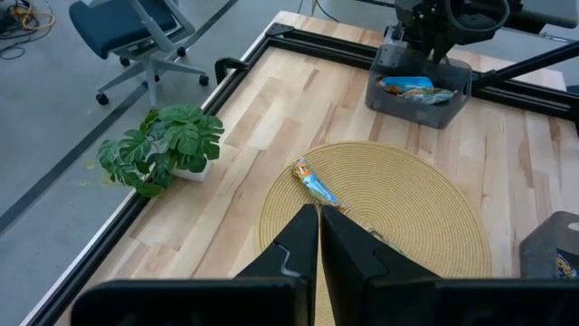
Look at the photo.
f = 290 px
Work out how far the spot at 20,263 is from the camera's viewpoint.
126.1 cm.
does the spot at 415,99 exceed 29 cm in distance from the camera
Yes.
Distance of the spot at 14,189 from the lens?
147.0 cm.
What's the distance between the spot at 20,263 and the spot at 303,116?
146.4 cm.
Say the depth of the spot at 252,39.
221.5 cm.
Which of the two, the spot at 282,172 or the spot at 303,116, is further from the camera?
The spot at 303,116.
